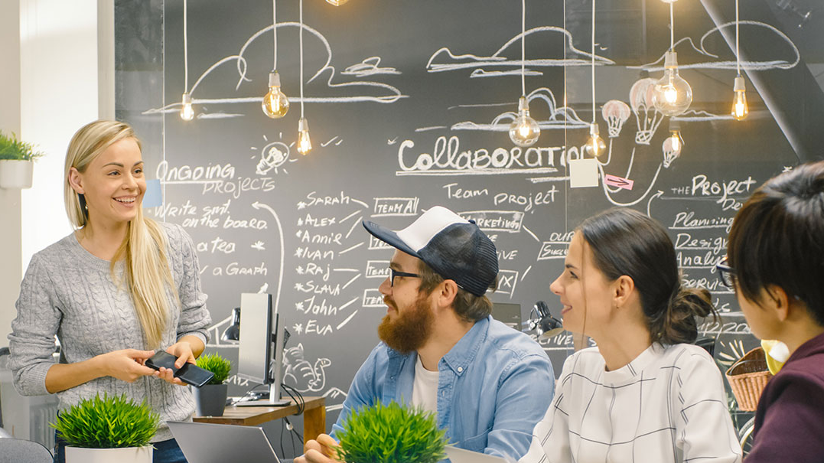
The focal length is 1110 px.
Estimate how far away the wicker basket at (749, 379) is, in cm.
371.7
